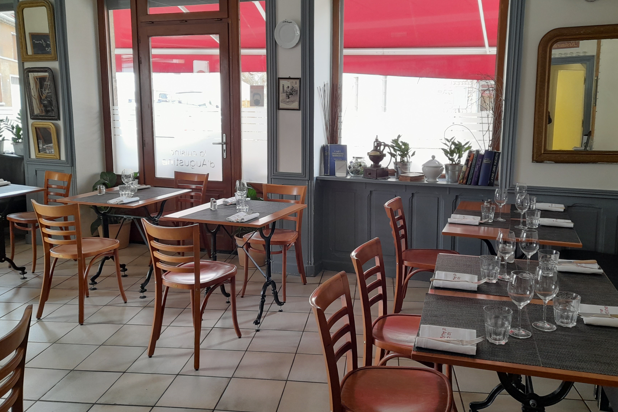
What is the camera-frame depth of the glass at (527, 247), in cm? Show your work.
Edge pixels: (529, 228), (529, 271)
Physical size parallel to the image plane ~ 17.8 cm
Apparent size = 271 - 228 = 43 px
Focal length ~ 520 px
Depth = focal length * physical size / apparent size = 520 * 17.8 / 43 = 215.3 cm
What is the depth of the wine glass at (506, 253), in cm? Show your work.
Edge pixels: (506, 230), (506, 281)
Physical size parallel to the image plane ~ 21.3 cm
Apparent size = 281 - 230 = 51 px
Depth = focal length * physical size / apparent size = 520 * 21.3 / 51 = 217.2 cm
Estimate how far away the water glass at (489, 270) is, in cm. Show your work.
Edge pixels: (489, 254), (489, 283)
Physical size parallel to the image plane ~ 11.5 cm
Apparent size = 283 - 254 = 29 px
Depth = focal length * physical size / apparent size = 520 * 11.5 / 29 = 206.2 cm
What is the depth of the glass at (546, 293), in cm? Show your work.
Edge pixels: (547, 266), (544, 331)
Physical size parallel to the image plane ~ 21.2 cm
Apparent size = sqrt((547 - 544)**2 + (331 - 266)**2) = 65 px
Depth = focal length * physical size / apparent size = 520 * 21.2 / 65 = 169.6 cm
